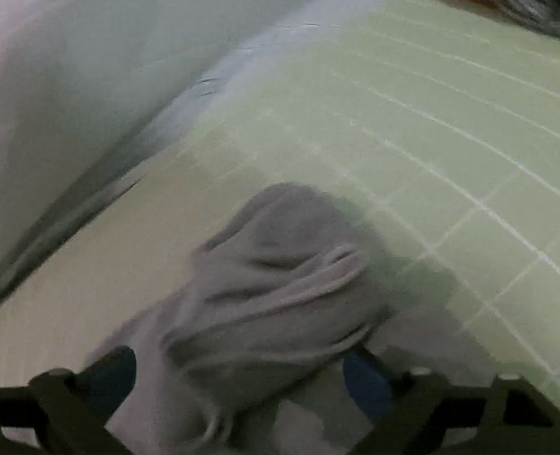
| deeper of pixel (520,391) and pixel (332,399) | Pixel (332,399). |
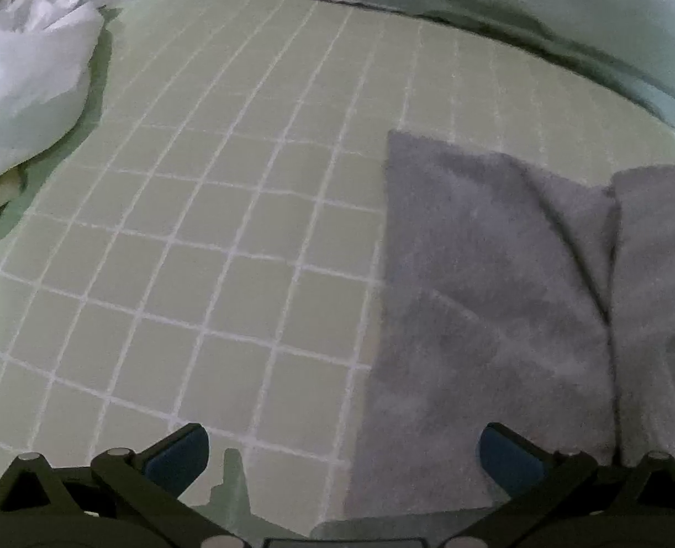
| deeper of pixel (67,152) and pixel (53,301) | Pixel (67,152). |
